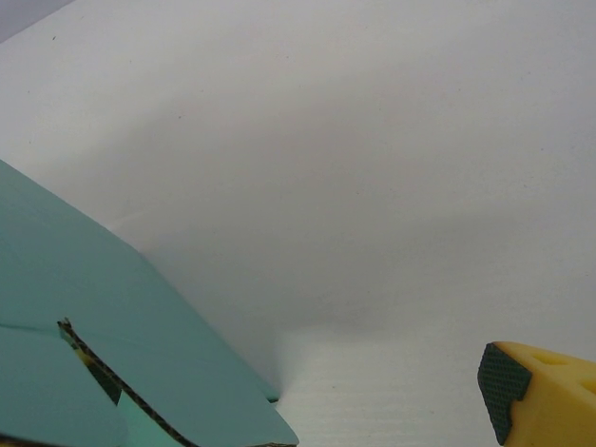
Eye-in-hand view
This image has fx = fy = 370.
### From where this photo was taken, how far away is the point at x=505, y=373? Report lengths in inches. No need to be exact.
approximately 3 in

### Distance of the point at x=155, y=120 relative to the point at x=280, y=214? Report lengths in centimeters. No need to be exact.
approximately 16 cm

